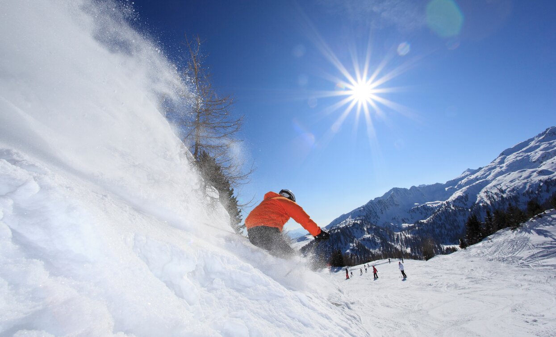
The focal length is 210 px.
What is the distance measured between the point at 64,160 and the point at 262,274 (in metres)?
3.16

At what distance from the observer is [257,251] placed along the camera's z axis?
4262 mm

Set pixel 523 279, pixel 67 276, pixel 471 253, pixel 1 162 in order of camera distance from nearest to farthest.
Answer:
pixel 67 276 → pixel 1 162 → pixel 523 279 → pixel 471 253

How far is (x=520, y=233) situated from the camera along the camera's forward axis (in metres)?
24.5

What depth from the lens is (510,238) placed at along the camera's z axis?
24.2 m

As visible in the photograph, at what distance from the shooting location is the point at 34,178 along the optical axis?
1.84m

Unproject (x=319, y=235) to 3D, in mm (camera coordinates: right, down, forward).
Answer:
(880, 1429, 4516)

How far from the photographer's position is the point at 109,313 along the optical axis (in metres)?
1.47

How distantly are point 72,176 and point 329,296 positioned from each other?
4998 millimetres

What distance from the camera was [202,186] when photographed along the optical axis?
26.6ft

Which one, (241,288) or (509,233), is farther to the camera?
(509,233)

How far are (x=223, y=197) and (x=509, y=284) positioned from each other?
53.8 ft

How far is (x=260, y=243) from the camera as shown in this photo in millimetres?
4562

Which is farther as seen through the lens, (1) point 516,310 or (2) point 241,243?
(1) point 516,310

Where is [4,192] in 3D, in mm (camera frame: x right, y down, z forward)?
(-2052, 181, 1598)

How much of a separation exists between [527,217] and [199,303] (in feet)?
147

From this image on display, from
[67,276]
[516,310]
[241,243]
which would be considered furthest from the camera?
[516,310]

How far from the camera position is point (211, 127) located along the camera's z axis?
9.97 metres

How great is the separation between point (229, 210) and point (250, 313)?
1358 centimetres

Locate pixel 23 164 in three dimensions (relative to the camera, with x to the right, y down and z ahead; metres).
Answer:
(-2.30, -0.04, 1.93)

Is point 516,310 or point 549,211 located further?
point 549,211

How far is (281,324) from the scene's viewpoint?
247 cm

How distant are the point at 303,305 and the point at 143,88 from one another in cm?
753
